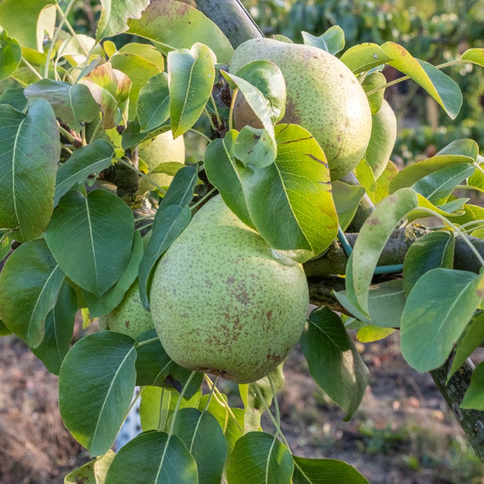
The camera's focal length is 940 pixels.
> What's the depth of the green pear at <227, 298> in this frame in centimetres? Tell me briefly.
The green pear at <227, 298> sits 50.2 cm from the camera.
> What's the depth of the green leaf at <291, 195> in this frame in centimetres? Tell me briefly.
The green leaf at <291, 195> sits 50.4 cm from the camera.
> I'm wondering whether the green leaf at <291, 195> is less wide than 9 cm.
yes
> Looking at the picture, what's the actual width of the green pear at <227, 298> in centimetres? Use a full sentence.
The real width of the green pear at <227, 298> is roughly 8.6 cm.
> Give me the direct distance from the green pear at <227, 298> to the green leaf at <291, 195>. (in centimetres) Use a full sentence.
The 3D distance between the green pear at <227, 298> and the green leaf at <291, 195> comes to 6.5 cm.
